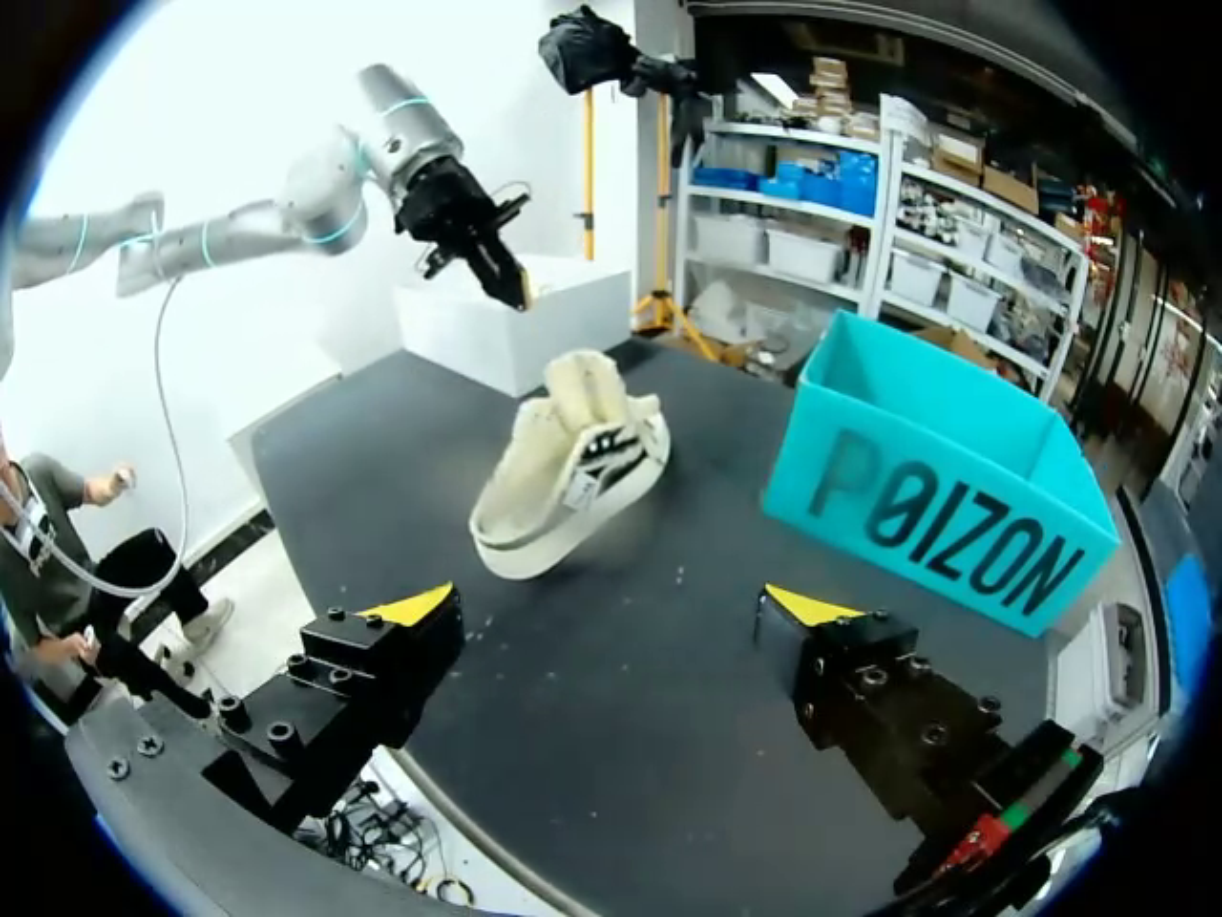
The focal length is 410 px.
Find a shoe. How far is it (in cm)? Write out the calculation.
Location: (587, 453)
Opposite edges: (501, 575), (626, 388)
Apparent size = √((626 - 501)² + (575 - 388)²) = 225 px
Actual size ≈ 20.5 cm
Distance from the camera = focal length · actual size / apparent size = 410 · 20.5 / 225 = 37.4 cm
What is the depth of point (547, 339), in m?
0.585
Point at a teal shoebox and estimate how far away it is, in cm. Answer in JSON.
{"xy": [919, 463], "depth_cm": 26.4}
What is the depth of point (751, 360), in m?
1.822
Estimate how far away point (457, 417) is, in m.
0.548
